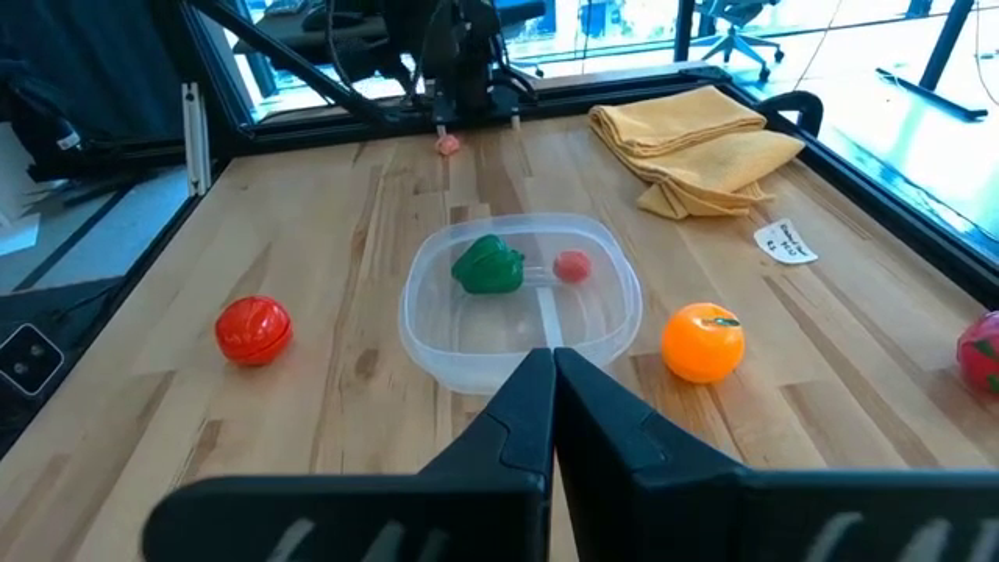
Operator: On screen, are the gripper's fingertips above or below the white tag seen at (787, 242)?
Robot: The gripper's fingertips appear below the white tag seen at (787, 242) in the image.
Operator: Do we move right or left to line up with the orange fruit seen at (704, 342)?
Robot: Right, I think.
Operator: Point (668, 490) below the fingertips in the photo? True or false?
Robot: True.
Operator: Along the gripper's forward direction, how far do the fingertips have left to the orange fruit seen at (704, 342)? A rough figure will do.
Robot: About 20 centimeters.
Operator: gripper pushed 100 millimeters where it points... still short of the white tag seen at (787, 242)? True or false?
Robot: True.
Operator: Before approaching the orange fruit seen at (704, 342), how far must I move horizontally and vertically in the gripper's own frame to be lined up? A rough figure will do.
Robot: You'd move 12 centimeters right and 9 centimeters down.
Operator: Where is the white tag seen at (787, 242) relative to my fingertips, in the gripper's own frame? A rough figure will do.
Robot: Go 25 centimeters right, 7 centimeters down and 35 centimeters forward.
